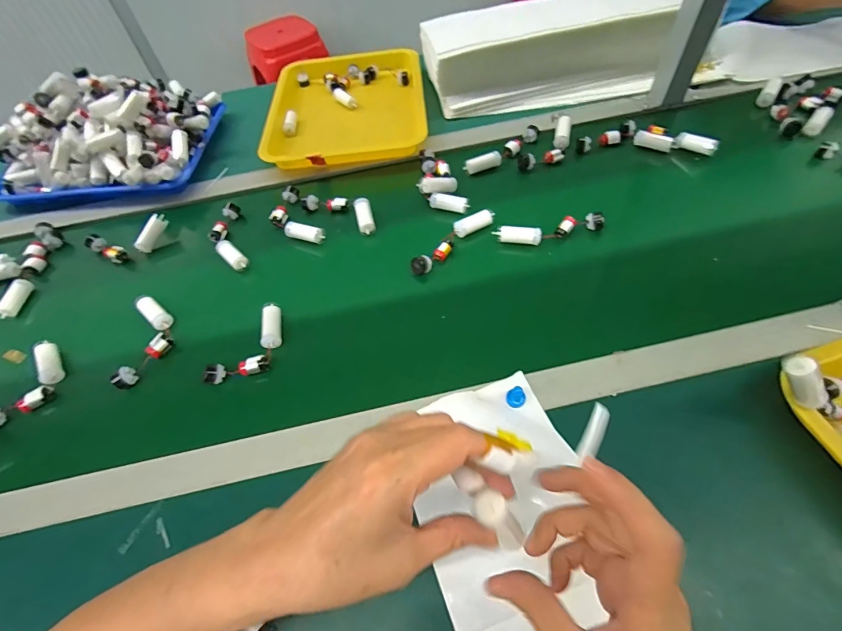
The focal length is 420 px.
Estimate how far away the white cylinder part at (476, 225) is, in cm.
55.5
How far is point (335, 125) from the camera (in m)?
0.736
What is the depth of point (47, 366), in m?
0.465
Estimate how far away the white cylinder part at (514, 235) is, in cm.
53.5
